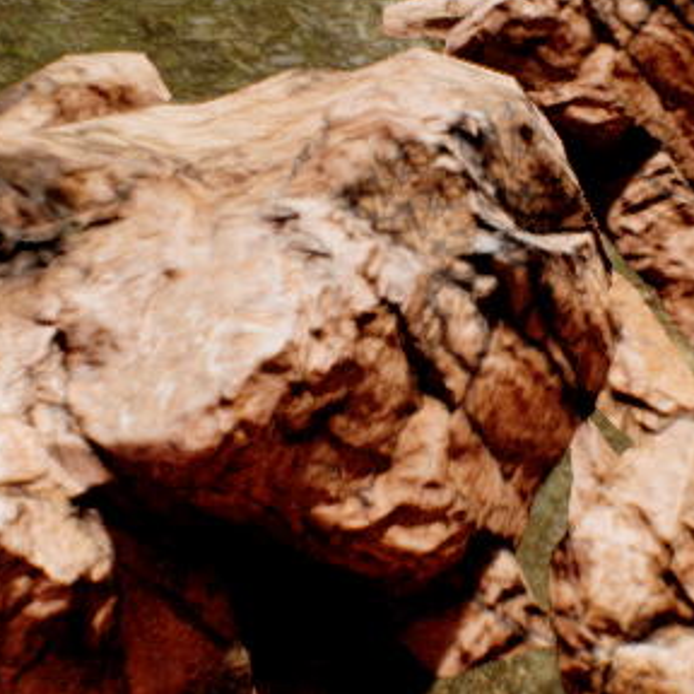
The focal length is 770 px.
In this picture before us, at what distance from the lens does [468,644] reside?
60.9 ft

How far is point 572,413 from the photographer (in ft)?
69.7

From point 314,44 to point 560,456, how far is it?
1851cm

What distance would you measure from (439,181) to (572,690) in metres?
12.2

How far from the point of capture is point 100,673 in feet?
53.3

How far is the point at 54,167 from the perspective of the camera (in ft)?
70.9

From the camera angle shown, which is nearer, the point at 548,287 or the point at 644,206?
the point at 548,287

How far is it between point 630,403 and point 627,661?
7.05 m

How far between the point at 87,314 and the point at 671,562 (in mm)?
15102

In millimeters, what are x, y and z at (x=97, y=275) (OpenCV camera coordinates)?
(-6096, -1927, 20245)

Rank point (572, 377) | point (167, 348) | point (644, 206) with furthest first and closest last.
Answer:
point (644, 206)
point (572, 377)
point (167, 348)

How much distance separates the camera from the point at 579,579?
19001 mm

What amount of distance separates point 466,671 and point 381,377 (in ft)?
23.0

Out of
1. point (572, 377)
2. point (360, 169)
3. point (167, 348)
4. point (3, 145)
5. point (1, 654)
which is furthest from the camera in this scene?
point (3, 145)

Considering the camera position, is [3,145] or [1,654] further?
[3,145]

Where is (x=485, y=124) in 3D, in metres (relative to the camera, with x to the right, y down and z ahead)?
(3.83, -6.11, 20.10)

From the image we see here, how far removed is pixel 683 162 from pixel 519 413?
44.0ft

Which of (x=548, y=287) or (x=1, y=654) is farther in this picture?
(x=548, y=287)

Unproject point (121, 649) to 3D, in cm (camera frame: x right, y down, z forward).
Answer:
(-408, 553, 1623)

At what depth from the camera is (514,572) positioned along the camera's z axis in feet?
62.4

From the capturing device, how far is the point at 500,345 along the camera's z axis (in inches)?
733

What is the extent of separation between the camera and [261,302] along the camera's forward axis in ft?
54.6

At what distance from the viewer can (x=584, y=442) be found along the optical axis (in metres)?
21.3
